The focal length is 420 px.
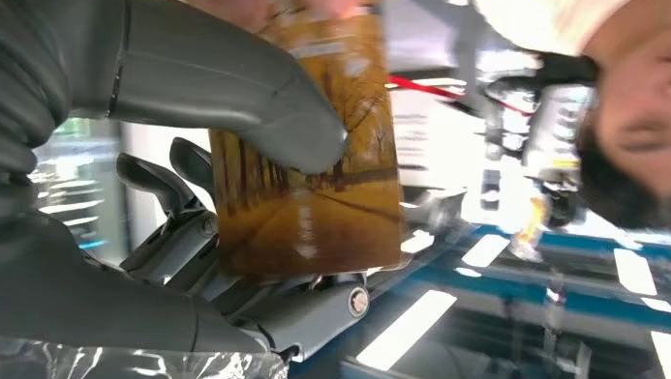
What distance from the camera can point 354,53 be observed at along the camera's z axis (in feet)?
0.43

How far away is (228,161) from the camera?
0.13m

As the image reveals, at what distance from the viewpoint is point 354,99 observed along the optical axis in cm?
13.3

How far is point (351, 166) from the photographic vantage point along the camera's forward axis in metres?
0.13

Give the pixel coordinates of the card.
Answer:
[305, 185]
